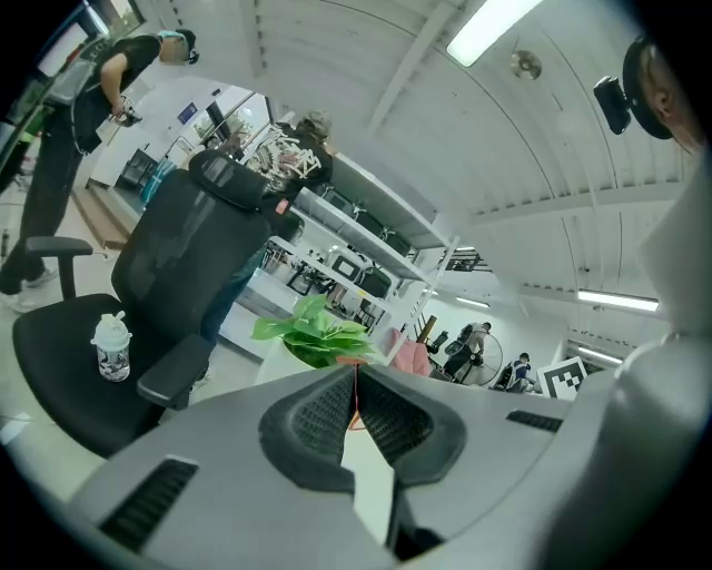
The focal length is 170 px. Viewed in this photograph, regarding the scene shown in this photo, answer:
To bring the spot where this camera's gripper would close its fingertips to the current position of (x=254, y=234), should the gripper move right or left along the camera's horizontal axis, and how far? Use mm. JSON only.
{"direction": "left", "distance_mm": 373}

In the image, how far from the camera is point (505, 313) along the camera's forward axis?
3705mm

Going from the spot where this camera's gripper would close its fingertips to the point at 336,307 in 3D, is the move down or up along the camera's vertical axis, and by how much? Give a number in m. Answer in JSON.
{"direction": "down", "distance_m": 0.697}

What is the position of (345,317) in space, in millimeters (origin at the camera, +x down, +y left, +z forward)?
(987, 262, 4503)

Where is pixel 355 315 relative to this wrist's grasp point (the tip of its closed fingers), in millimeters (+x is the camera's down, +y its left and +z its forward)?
(923, -2, 4643)

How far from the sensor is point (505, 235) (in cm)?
213.3

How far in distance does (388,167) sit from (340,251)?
1.755 meters

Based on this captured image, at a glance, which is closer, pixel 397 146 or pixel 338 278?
pixel 338 278

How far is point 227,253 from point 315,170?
2.223 feet

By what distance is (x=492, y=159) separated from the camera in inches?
51.52

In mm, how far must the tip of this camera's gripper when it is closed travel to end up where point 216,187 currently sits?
765

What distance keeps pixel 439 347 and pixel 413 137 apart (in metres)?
5.562

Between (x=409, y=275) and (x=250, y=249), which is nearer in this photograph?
(x=250, y=249)

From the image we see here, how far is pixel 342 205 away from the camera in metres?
1.399

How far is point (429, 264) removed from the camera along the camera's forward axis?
2045 millimetres

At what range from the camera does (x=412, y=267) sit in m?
1.498

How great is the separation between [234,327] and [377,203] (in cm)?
183.7

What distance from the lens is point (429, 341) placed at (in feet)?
17.895

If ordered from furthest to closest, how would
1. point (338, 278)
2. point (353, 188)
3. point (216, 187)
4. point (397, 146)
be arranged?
1. point (397, 146)
2. point (353, 188)
3. point (338, 278)
4. point (216, 187)

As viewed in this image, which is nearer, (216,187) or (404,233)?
(216,187)

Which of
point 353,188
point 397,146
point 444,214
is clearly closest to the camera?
point 353,188

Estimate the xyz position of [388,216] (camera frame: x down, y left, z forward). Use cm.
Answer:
(-72.1, -37.3, 178.2)

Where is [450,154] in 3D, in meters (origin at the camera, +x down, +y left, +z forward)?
(-1.546, -1.151, 1.601)

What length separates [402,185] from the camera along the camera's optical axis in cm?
237.7

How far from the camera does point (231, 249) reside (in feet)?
1.666

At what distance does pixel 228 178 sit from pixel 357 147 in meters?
2.359

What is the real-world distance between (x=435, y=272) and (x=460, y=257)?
15.224 feet
